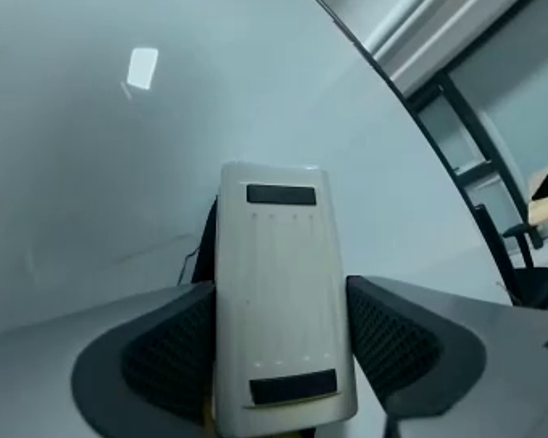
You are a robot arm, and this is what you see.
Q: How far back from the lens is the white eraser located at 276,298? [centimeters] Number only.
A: 9.1
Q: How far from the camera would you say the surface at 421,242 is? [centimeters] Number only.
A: 22.1
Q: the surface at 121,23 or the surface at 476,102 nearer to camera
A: surface at 121,23
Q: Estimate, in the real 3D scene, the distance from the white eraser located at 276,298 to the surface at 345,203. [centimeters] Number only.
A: 11.9
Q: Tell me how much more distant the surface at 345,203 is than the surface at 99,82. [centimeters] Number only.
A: 7.0
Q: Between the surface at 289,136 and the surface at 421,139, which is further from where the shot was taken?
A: surface at 421,139
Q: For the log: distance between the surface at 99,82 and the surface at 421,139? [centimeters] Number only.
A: 37.6
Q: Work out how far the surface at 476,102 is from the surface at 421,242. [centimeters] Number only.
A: 212.6
